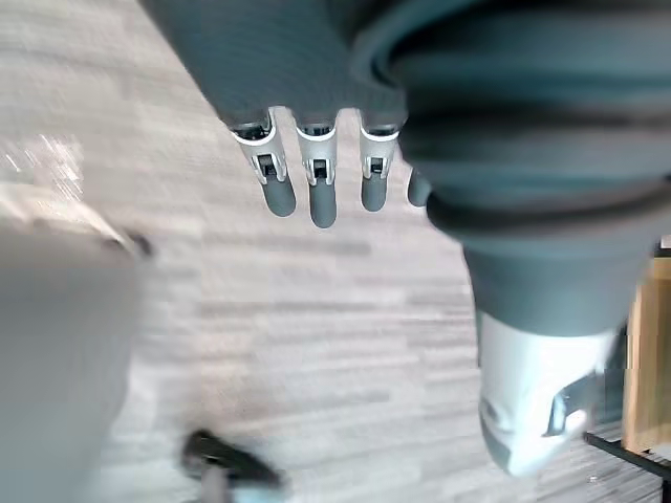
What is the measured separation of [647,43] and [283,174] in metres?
0.14

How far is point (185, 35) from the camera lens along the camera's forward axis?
0.201ft

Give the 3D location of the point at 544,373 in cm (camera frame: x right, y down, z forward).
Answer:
(3.9, 2.3, 6.2)

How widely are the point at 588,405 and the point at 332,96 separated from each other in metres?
0.09

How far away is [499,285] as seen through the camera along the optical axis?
0.07 metres

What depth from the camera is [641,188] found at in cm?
4.6

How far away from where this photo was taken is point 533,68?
4.2cm

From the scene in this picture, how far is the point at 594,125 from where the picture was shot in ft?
0.14

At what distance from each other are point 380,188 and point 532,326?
120 millimetres

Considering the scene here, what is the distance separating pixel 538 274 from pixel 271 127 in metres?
0.10

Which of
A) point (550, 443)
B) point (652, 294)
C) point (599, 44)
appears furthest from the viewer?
point (652, 294)

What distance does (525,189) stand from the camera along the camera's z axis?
52 millimetres

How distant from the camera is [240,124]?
0.335 ft

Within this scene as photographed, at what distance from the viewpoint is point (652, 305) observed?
0.79m

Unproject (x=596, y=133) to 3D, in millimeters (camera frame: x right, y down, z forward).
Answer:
(35, -18, 44)

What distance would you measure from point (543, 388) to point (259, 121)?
105 mm

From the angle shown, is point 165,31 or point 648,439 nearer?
point 165,31

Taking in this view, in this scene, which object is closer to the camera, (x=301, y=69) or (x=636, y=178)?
(x=636, y=178)

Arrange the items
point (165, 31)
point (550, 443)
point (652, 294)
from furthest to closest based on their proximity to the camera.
point (652, 294) > point (550, 443) > point (165, 31)

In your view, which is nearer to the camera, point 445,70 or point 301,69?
point 445,70

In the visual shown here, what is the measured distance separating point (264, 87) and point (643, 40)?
2.88 inches

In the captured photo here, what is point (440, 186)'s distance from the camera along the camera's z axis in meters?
0.06

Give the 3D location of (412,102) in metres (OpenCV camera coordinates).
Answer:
(0.013, -0.030, 0.061)
